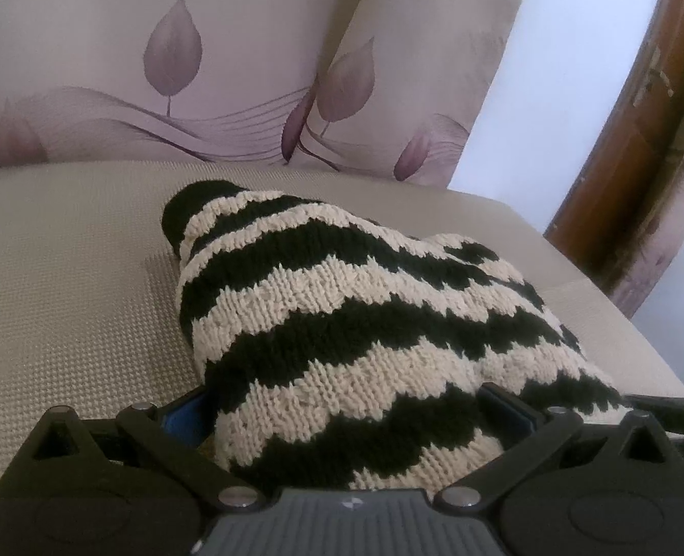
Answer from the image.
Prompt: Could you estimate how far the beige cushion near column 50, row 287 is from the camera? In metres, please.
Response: 0.165 m

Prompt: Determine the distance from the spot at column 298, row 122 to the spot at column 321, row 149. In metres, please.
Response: 0.038 m

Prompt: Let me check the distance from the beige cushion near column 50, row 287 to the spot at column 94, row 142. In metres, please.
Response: 0.171 m

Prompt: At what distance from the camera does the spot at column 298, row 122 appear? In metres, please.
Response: 0.364 m

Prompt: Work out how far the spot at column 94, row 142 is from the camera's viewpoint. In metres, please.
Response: 0.268 m

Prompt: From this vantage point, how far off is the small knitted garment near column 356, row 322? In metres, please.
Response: 0.108 m

